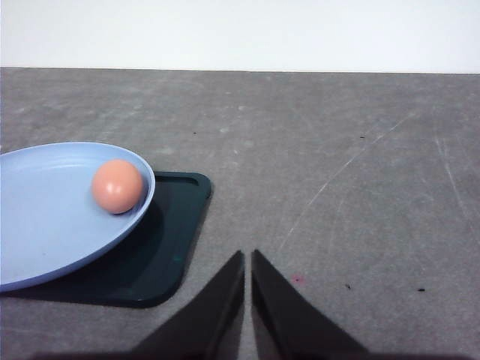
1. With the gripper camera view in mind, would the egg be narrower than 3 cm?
nope
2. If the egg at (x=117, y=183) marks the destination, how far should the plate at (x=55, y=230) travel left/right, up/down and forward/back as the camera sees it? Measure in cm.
right: 5.3; up: 4.1; forward: 0.0
